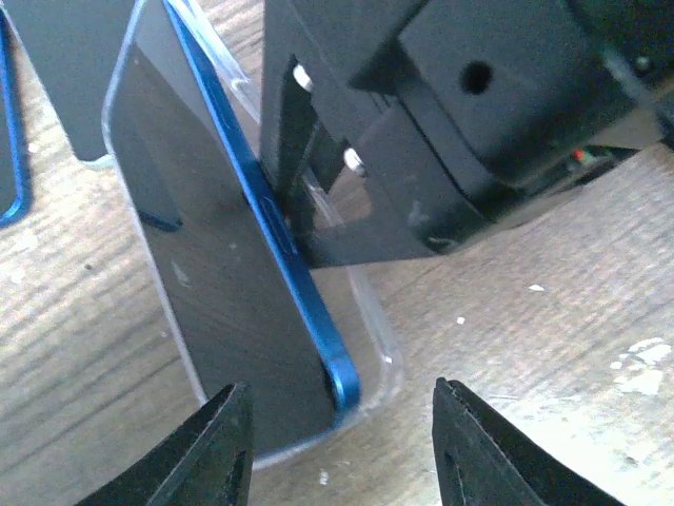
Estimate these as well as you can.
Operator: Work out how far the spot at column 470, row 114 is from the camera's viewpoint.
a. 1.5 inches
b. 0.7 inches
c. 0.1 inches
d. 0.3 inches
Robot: a
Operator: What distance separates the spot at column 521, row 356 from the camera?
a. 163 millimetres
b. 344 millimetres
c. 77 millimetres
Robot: a
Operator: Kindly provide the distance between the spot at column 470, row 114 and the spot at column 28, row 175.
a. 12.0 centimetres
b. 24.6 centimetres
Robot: b
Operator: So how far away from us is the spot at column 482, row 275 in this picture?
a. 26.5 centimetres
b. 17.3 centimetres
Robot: b
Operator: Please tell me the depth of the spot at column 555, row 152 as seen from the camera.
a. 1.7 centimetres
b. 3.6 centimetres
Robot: b
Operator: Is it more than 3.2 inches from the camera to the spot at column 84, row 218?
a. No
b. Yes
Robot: b
